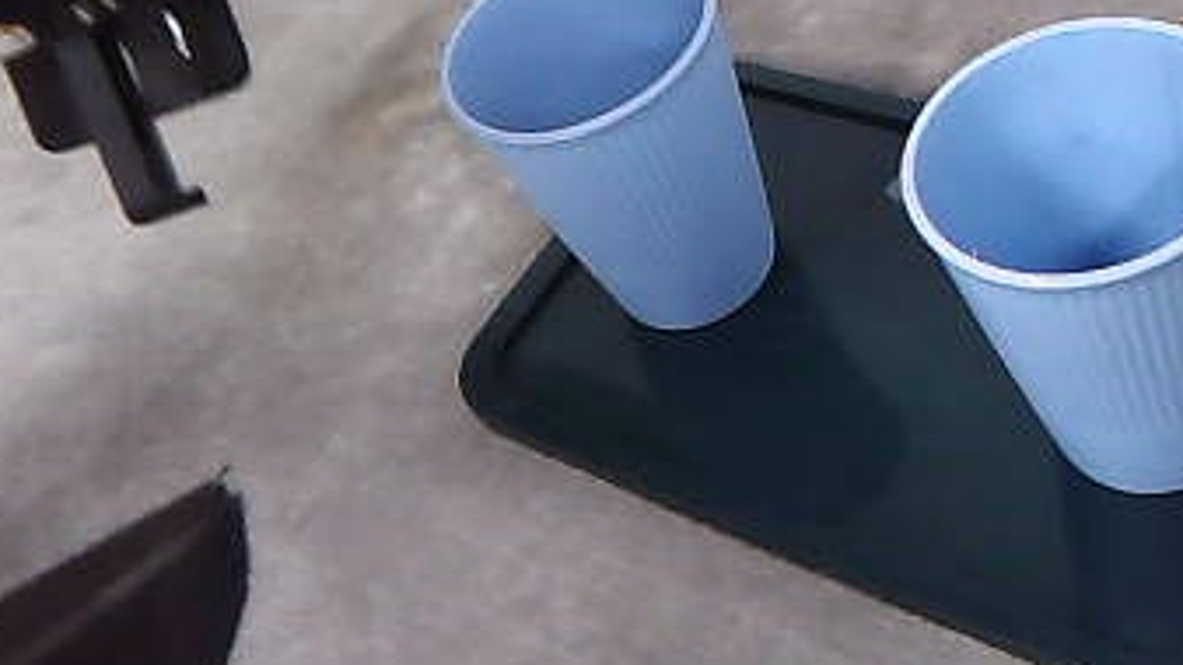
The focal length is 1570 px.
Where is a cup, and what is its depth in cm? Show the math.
Position in the image: (1083, 169)
Edges: (1081, 22), (1081, 470)
Span in pixels = 470 - 22 = 448 px
Physical span ≈ 11.7 cm
Distance = focal length × physical span / span in pixels = 1570 × 11.7 / 448 = 41.0 cm
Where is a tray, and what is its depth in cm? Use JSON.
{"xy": [841, 425], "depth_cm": 45.8}
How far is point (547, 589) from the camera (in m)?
0.453
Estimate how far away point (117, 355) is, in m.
0.574
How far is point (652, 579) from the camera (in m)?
0.445
